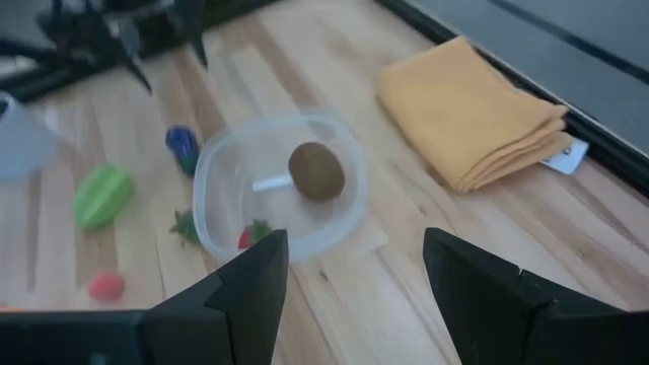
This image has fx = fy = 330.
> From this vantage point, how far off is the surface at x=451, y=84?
38.7 cm
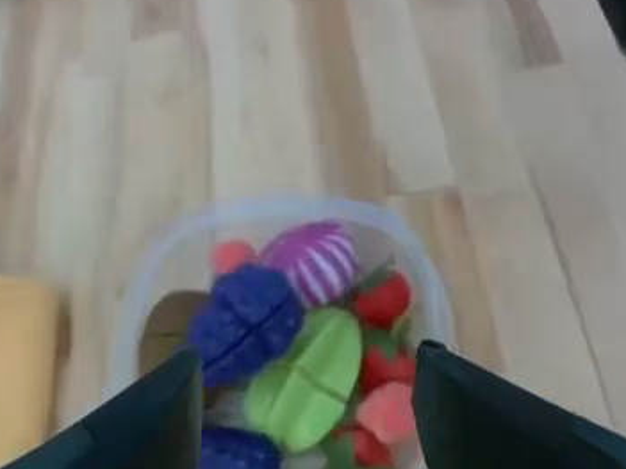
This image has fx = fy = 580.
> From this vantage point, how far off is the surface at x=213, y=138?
41.4 cm
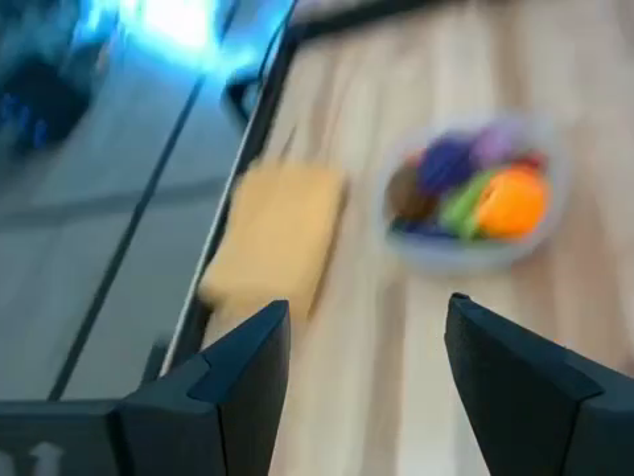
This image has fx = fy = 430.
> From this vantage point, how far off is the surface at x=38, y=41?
345.6 cm
